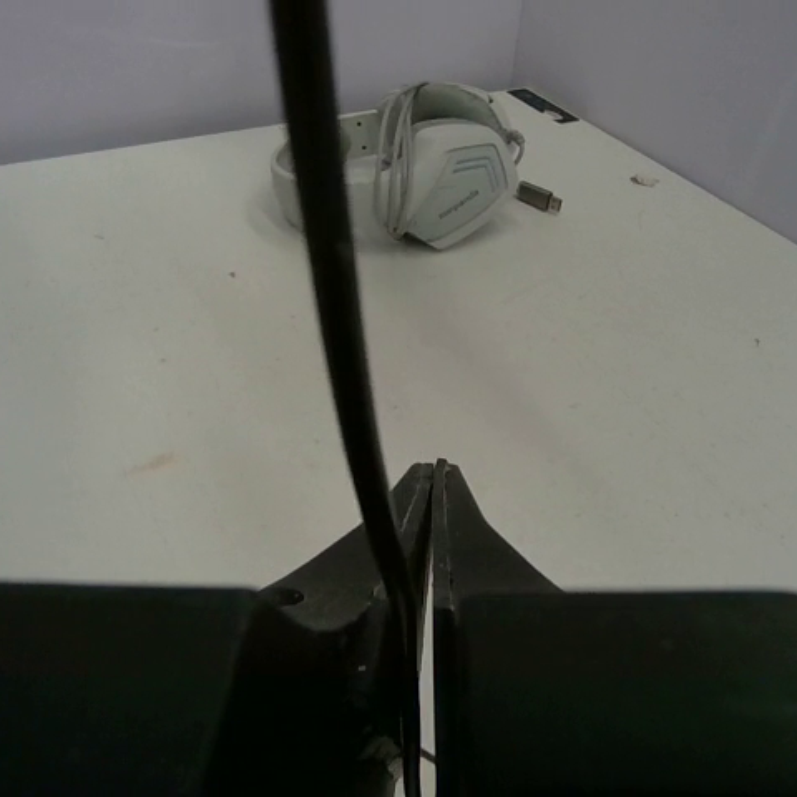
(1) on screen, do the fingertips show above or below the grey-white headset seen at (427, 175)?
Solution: Below
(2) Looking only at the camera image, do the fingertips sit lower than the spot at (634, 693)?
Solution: No
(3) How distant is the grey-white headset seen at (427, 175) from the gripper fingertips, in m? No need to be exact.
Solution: Roughly 0.39 metres
